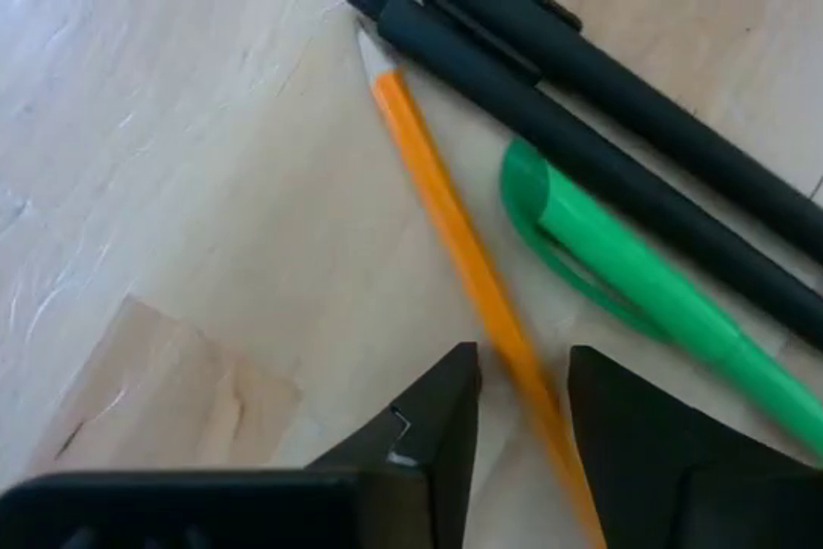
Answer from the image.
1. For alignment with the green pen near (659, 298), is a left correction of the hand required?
no
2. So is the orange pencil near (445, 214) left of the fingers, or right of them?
Left, that's it.
